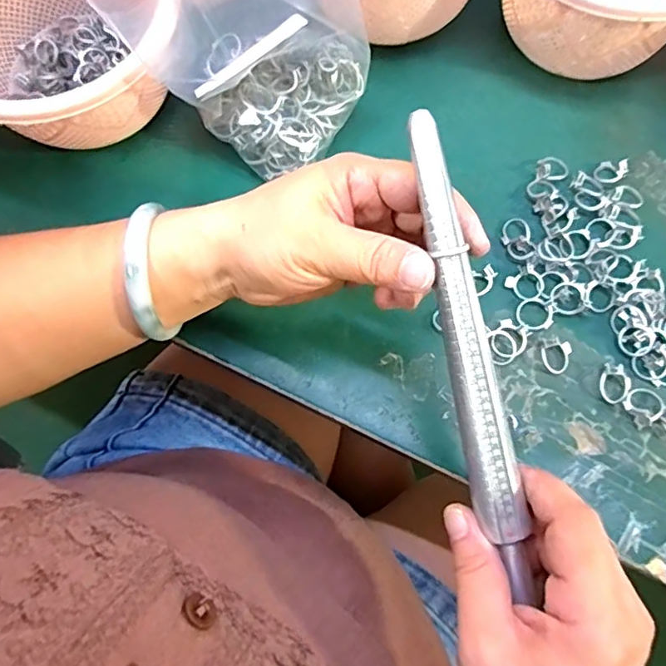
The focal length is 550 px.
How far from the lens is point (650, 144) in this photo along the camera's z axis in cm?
35.3

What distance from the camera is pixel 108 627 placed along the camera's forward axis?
0.18 meters

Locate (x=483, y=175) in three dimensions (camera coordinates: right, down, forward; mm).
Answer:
(100, -105, 351)

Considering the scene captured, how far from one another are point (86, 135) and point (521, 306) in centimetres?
28.4

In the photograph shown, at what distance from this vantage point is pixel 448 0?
1.107 ft

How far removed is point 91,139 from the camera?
0.34m

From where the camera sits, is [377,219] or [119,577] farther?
[377,219]

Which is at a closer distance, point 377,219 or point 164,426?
point 377,219

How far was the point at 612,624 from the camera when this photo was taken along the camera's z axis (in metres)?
0.20

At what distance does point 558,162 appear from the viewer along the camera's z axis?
0.35m

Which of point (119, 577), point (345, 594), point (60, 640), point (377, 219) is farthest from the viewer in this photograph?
point (345, 594)

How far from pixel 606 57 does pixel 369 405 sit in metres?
0.27

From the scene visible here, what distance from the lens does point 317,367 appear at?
1.050 ft

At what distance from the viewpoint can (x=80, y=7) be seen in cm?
37.1

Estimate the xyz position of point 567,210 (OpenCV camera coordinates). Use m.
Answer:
(0.148, -0.077, 0.334)

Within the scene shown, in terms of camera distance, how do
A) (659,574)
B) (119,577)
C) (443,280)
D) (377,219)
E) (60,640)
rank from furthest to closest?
(659,574)
(377,219)
(443,280)
(119,577)
(60,640)

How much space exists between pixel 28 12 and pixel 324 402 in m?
0.33

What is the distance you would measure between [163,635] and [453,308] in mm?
153

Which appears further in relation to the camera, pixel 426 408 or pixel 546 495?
pixel 426 408

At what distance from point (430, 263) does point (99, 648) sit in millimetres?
167

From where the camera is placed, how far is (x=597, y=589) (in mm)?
206

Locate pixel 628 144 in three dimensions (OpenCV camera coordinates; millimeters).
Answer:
(200, -128, 354)

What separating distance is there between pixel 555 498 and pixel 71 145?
0.34m
